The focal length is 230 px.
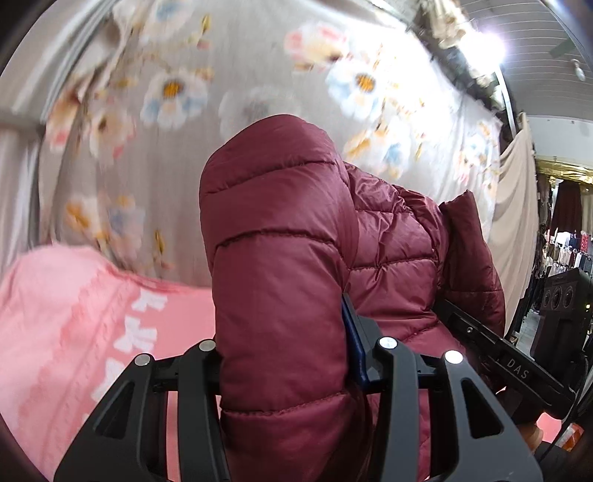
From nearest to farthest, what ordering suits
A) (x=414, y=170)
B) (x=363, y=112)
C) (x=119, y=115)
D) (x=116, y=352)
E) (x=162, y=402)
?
1. (x=162, y=402)
2. (x=116, y=352)
3. (x=119, y=115)
4. (x=363, y=112)
5. (x=414, y=170)

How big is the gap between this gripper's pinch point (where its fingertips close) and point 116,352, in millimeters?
441

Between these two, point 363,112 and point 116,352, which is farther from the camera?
point 363,112

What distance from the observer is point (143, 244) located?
1.711 ft

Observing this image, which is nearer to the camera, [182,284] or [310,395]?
[310,395]

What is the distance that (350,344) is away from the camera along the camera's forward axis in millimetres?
83

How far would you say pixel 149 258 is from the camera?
1.782 ft

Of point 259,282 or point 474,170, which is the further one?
point 474,170

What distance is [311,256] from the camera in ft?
0.282

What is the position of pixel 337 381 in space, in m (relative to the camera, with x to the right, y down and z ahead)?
(0.015, 0.052, 0.072)

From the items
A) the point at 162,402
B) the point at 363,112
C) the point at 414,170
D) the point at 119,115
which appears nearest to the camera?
the point at 162,402

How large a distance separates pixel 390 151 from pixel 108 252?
929 millimetres

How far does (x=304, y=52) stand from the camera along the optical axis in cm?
45.5

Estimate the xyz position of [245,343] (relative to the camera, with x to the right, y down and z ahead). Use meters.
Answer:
(-0.017, 0.034, 0.069)

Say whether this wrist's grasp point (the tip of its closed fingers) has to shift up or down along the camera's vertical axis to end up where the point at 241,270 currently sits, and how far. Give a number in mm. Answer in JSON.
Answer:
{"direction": "up", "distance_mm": 24}

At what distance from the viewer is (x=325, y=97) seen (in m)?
0.519

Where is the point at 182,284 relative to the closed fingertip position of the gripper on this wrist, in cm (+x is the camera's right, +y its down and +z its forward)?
(-33.9, 9.5, 47.8)

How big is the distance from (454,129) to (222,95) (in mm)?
964

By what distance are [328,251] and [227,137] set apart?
49.8 centimetres

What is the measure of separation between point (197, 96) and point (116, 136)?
0.751 ft

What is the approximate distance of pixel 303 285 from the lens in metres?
0.080

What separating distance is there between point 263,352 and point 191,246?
22.26 inches

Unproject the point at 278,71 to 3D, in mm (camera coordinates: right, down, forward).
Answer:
(-47, -425, 456)

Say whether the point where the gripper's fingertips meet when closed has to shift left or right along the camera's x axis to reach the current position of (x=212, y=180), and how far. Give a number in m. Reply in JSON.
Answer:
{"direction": "left", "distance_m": 0.040}

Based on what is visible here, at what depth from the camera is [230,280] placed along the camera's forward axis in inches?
3.15

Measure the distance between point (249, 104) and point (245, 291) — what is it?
531 millimetres

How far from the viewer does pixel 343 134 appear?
57.9 cm
